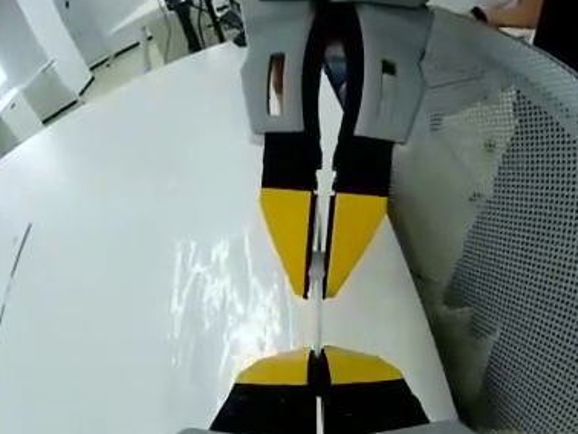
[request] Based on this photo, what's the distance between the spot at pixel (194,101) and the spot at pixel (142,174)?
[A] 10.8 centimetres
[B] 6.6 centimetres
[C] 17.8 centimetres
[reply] [C]
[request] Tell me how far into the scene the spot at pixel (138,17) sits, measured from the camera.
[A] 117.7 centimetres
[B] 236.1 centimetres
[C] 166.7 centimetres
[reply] [C]
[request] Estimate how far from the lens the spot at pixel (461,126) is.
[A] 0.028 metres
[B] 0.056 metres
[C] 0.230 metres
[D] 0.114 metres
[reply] [C]
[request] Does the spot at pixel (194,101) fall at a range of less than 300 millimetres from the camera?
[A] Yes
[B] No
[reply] [B]
